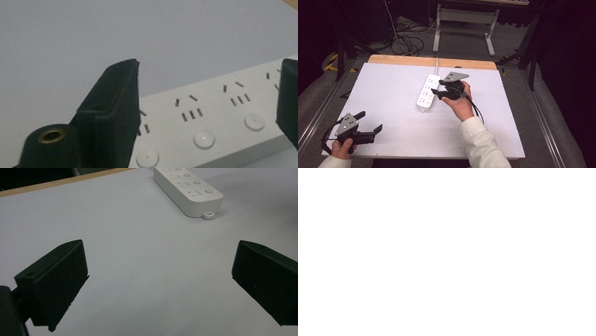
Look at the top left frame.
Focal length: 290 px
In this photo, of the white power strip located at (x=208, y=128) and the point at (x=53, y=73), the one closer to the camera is the white power strip located at (x=208, y=128).
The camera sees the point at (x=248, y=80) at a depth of twenty-four centimetres.
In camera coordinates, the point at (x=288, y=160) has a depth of twenty-three centimetres.
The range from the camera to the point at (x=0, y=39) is thirty-two centimetres.
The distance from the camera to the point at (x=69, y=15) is thirty-five centimetres.
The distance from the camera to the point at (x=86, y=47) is thirty-one centimetres.
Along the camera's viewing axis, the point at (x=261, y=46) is thirty-one centimetres out.
